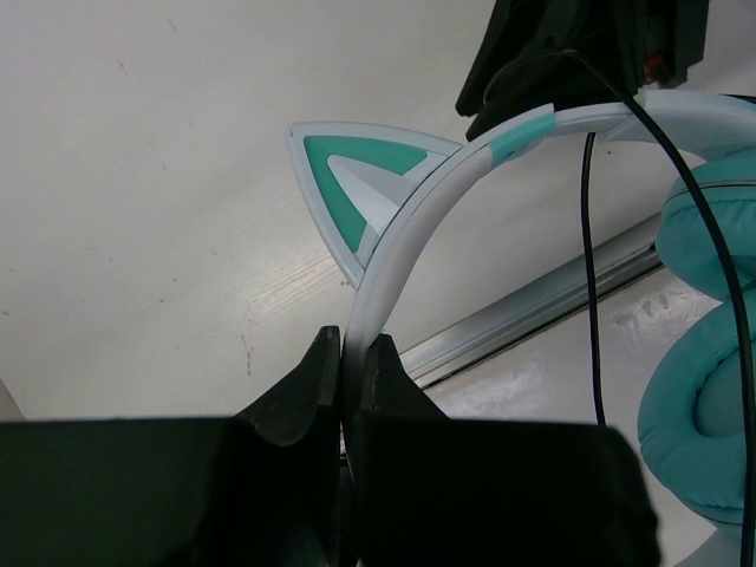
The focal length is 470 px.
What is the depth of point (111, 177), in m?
0.458
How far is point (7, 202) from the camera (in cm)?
47.6
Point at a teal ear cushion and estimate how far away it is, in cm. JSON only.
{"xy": [683, 241], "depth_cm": 15.5}
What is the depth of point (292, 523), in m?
0.061
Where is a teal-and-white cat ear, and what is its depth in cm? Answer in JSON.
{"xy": [358, 170], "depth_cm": 13.0}
